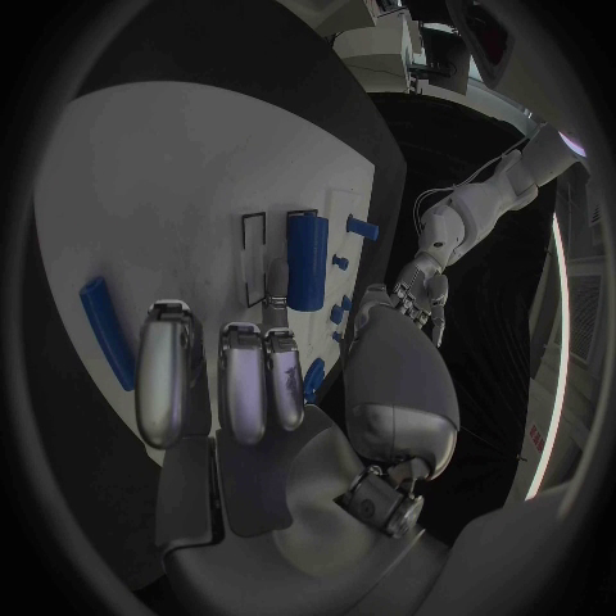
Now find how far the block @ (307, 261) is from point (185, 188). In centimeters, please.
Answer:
~9.4 centimeters
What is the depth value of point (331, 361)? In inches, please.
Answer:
~16.1 inches
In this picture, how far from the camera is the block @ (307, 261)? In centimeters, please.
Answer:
~13.4 centimeters
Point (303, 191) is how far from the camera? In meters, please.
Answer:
~0.149 meters
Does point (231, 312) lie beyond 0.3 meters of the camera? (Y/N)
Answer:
N
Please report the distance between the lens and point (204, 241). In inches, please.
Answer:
~3.7 inches
